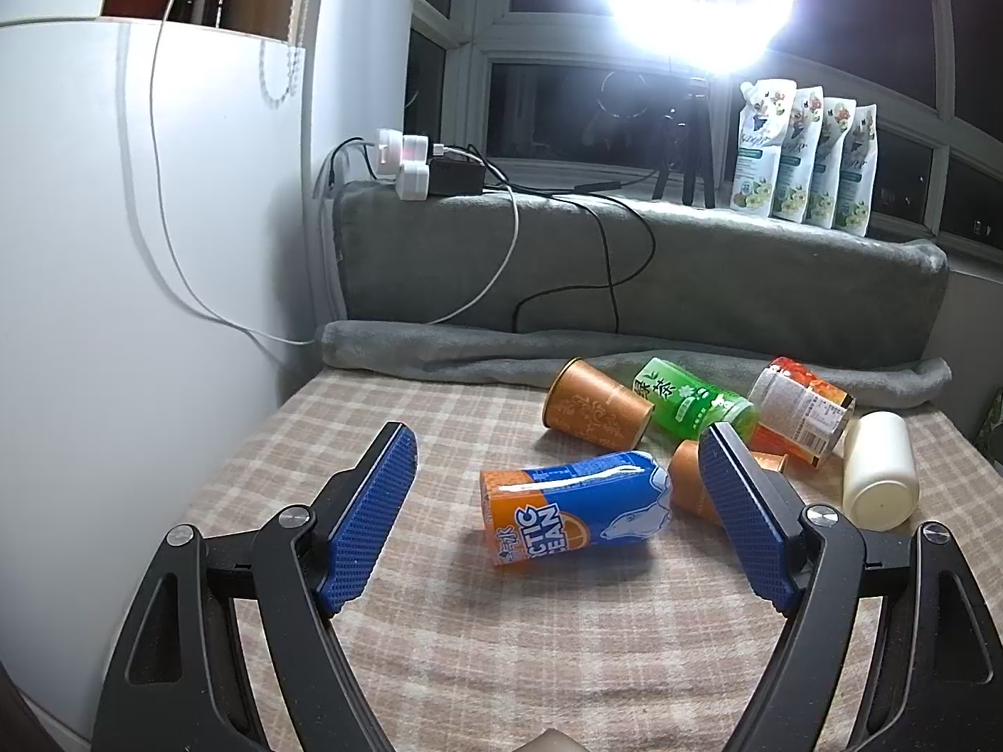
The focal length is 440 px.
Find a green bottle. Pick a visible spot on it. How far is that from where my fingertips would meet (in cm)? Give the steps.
Where the fingertips would meet: pixel (557, 425), depth ≈ 13.1 cm
Green bottle: pixel (691, 397), depth ≈ 38.0 cm
Ahead = object depth − fingertip depth = 38.0 − 13.1 = 24.9 cm
Right of the fingertips ≈ 12.1 cm
Down from the fingertips ≈ 4.4 cm
Straight-line distance = √(ahead² + right² + down²) = √(24.9² + 12.1² + 4.4²) = 28.0 cm
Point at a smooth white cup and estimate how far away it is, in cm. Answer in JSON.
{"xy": [880, 472], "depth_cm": 25.8}
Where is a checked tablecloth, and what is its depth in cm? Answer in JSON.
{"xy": [567, 642], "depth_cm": 20.5}
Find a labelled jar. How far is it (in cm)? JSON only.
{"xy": [805, 408], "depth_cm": 34.5}
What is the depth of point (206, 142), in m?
0.29
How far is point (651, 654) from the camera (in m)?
0.20
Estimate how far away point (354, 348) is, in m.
0.46
